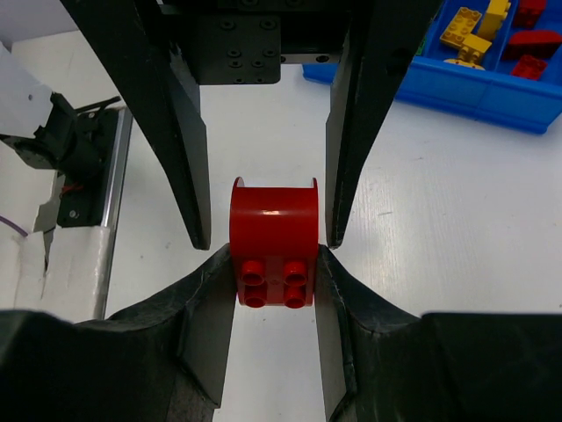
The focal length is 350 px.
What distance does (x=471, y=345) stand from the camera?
0.105 feet

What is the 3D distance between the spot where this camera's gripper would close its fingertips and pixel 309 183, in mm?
326

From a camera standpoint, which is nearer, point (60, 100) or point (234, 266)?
point (234, 266)

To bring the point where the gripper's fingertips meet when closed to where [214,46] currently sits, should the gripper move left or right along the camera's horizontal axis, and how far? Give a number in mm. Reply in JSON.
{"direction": "left", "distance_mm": 23}

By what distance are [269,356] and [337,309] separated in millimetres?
360

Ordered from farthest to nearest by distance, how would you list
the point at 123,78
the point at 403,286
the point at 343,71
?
the point at 403,286 > the point at 343,71 > the point at 123,78

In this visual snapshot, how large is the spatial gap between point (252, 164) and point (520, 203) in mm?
346

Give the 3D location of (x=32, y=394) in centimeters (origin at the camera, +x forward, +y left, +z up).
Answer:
(3.5, 2.6, -1.9)

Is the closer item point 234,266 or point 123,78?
point 123,78

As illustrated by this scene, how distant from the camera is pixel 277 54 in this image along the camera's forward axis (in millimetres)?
140

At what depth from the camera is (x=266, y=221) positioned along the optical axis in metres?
0.122

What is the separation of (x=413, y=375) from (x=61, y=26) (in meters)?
0.841

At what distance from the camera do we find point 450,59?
17.73 inches

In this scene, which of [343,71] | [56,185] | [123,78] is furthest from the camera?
[56,185]

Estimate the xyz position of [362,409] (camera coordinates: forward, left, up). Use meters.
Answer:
(0.061, -0.013, -0.036)

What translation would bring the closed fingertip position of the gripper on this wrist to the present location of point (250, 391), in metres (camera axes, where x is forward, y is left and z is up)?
(0.247, 0.038, -0.192)

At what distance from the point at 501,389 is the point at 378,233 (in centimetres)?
41.1

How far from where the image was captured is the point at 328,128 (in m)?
0.153

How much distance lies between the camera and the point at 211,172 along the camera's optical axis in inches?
19.83

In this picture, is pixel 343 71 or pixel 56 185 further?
pixel 56 185

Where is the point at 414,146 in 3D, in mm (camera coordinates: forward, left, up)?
(460, -170, 84)

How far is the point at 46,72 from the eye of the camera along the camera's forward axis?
634mm

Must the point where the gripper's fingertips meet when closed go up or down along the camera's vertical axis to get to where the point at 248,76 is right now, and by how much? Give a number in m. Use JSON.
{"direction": "up", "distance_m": 0.078}

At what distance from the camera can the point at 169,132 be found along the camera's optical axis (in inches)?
4.51

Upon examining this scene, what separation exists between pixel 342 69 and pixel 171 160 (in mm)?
70

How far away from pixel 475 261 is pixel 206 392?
15.41 inches

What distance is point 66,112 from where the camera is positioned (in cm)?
43.3
